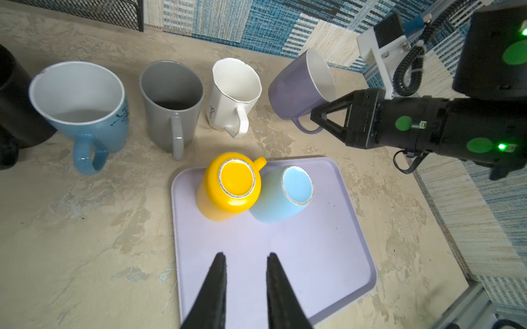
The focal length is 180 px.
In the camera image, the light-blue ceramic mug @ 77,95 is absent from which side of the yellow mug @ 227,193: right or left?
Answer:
Right
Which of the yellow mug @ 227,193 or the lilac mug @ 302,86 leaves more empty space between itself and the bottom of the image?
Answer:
The lilac mug
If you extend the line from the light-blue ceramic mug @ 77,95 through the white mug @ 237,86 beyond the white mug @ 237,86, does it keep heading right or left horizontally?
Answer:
Right
